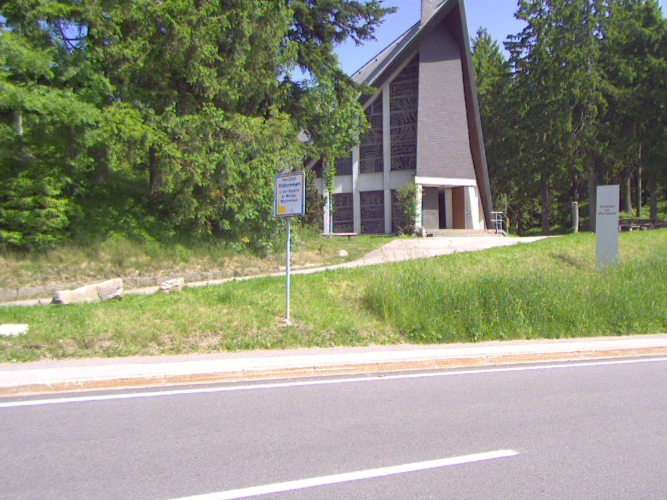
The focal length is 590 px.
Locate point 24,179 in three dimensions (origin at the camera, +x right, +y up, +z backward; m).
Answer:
(-7.72, 1.68, -14.89)

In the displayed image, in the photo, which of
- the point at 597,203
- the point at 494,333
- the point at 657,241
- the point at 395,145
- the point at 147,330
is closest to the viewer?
the point at 147,330

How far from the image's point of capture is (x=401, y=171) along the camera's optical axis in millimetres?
34546

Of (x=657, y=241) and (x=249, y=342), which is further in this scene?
(x=657, y=241)

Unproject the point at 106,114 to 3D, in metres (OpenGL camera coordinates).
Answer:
(-5.41, 3.11, -14.21)

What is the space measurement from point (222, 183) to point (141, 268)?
3549 millimetres

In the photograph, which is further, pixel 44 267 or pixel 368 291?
pixel 44 267

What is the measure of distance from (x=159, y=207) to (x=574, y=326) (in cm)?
1260

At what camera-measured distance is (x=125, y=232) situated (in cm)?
1639

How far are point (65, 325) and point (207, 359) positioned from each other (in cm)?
289

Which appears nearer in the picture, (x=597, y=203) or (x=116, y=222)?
(x=116, y=222)

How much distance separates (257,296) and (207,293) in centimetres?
98

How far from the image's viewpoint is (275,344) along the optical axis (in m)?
10.2

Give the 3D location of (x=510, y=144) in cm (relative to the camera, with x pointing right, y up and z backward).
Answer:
(1493, 849, -4913)

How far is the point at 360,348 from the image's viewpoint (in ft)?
31.2

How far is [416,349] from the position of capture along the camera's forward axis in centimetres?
923

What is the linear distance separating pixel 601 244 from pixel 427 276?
8204 mm

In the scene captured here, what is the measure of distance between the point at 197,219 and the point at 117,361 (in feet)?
36.2

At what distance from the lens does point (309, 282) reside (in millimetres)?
13350

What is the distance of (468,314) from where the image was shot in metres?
12.2

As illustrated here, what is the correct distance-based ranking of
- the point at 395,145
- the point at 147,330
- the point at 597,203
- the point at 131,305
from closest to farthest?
the point at 147,330 → the point at 131,305 → the point at 597,203 → the point at 395,145

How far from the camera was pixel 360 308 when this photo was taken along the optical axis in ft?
40.2

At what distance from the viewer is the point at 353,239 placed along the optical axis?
88.7 ft
